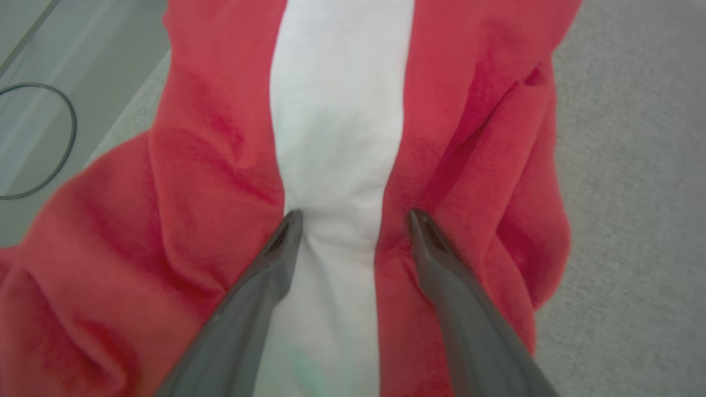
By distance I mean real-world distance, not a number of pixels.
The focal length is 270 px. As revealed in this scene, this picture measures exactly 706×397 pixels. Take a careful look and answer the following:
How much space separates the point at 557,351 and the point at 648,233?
0.220ft

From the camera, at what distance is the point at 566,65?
0.12m

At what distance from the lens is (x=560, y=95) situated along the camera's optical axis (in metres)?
0.12

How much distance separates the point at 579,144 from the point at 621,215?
3.5 centimetres

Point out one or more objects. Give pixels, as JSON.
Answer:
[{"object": "garment", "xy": [209, 165]}]

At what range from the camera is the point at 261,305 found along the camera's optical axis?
72 mm

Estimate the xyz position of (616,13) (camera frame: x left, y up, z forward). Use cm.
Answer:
(-14.1, 10.6, 13.0)

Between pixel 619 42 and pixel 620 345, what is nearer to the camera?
pixel 620 345

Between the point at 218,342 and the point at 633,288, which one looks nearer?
the point at 218,342

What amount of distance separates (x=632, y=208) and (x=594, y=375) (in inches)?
2.86

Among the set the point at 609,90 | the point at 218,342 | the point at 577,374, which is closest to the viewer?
the point at 218,342

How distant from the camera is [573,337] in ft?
0.33

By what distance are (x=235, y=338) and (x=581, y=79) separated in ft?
0.57

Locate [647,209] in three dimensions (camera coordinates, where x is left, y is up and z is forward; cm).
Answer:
(-13.1, 0.1, 11.1)

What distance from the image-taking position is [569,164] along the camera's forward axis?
4.40 inches

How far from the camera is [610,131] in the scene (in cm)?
11.6

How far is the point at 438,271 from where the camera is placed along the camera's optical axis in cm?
8.0

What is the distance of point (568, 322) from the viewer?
4.01 inches
